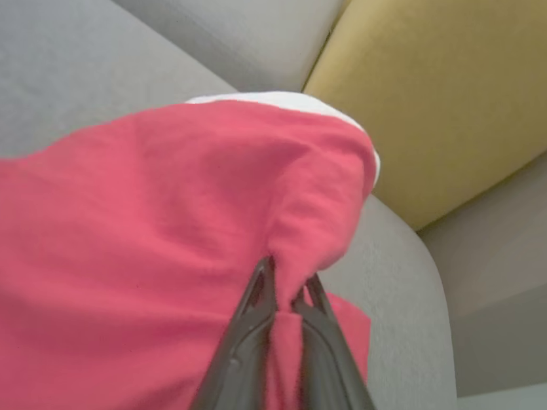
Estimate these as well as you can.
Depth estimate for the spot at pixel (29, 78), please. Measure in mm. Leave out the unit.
242

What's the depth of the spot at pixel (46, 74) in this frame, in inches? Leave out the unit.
9.9

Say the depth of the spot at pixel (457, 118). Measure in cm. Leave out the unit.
43.7

